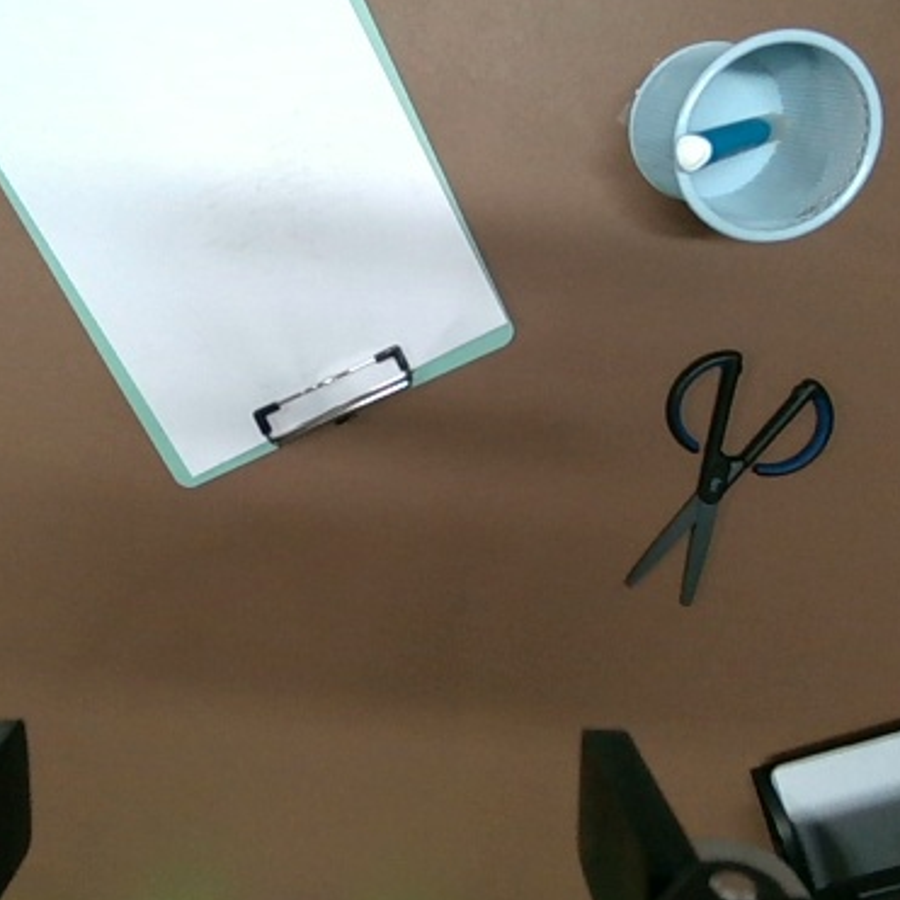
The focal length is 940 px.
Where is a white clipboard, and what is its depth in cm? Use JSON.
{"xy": [161, 59], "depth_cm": 49.5}
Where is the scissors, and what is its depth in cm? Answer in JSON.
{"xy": [721, 466], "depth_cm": 55.8}
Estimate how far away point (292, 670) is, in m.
0.615
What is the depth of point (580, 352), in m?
0.542
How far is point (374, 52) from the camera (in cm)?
49.1
